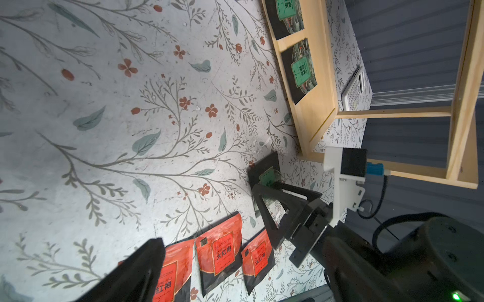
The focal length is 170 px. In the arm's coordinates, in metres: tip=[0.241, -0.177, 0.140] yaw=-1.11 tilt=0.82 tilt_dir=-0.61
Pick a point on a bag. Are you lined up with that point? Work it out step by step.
Bag: at (219, 242)
Going straight down, the gripper lands at: (163, 190)
Offset right in the picture ≈ 0.070 m
Offset up in the picture ≈ -0.087 m
Picture right, in the arm's axes = (cos(yaw), sin(yaw)) = (cos(-1.11), sin(-1.11)) = (0.445, -0.896)
Picture up, in the arm's axes = (-sin(yaw), cos(yaw)) = (0.896, 0.445)
Move = offset right × picture right + offset up × picture up = 0.070 × (0.445, -0.896) + (-0.087) × (0.896, 0.445) = (-0.047, -0.101) m
New position = tip + move = (0.241, -0.177) + (-0.047, -0.101) = (0.194, -0.278) m
Length of the move = √((-0.047)² + (-0.101)²) = 0.111 m
Lined up (within 0.02 m)? 0.111 ≥ 0.02, so no
